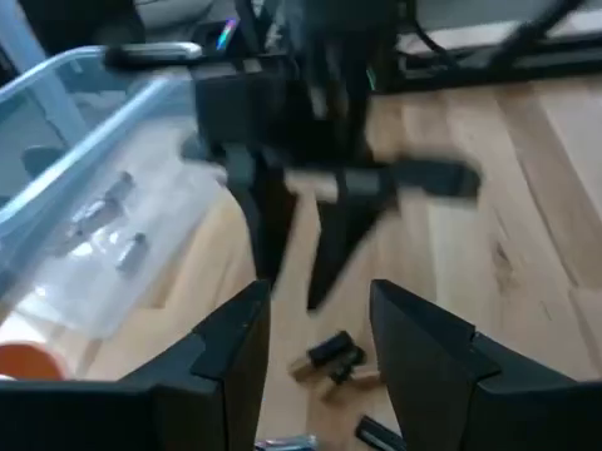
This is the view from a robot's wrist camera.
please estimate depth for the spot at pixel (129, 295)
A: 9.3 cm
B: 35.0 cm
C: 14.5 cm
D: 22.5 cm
B
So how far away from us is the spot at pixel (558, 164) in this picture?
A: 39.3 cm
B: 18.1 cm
A
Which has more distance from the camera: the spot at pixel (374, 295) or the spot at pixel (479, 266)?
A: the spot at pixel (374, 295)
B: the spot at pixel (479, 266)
B
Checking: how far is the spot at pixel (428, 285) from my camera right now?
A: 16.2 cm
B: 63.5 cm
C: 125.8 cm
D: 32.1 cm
D
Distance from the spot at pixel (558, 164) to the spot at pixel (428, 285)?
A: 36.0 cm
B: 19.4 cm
B
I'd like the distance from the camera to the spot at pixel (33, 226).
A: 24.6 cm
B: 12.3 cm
A
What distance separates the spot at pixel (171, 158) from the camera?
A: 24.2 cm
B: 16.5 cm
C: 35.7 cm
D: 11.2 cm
C
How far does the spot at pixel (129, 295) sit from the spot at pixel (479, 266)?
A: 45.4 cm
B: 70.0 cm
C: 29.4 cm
C
